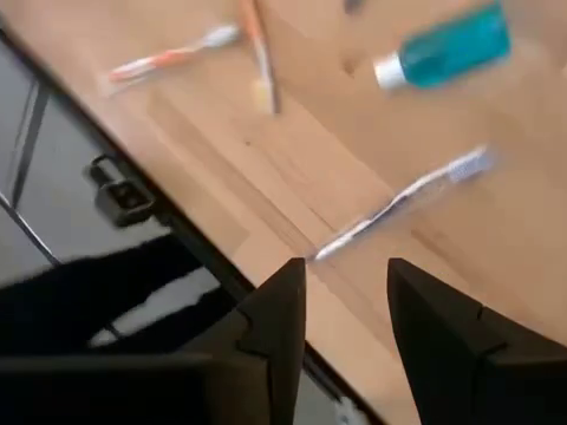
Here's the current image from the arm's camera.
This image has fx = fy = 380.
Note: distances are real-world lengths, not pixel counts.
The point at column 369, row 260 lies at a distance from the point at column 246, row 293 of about 14.6 cm.
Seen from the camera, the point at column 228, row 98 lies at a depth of 35.6 cm.
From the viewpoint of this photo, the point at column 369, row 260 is 33.0 cm away.
